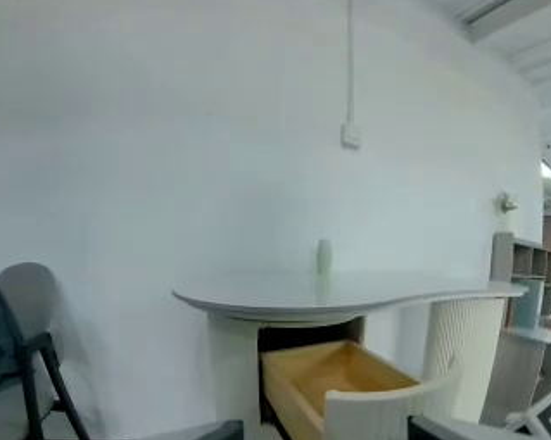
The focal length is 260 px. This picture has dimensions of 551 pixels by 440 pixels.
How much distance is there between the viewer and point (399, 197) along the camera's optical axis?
1066 millimetres

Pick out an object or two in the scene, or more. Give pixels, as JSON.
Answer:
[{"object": "dressing table", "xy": [348, 301]}]

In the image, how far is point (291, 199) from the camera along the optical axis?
0.95m

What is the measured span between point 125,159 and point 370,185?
0.89 metres

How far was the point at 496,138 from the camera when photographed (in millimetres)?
1286

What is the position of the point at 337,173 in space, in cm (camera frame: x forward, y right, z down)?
(100.1, 23.4, -18.5)

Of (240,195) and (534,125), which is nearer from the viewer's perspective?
(240,195)

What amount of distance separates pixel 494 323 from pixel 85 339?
1.46 meters

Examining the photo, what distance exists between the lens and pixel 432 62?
117.9cm

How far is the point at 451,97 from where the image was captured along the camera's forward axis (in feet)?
3.93

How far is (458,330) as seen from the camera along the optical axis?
704 mm

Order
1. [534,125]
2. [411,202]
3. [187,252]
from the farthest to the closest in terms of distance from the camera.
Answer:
[534,125]
[411,202]
[187,252]

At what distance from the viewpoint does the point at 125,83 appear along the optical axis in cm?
84.5

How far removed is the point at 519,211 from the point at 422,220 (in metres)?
0.98

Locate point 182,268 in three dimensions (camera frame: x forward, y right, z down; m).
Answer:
(0.845, -0.311, 0.150)

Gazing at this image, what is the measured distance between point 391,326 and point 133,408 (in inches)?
45.85

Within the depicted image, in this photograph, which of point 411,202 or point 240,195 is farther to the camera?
point 411,202

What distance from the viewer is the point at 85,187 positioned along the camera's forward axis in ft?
2.60
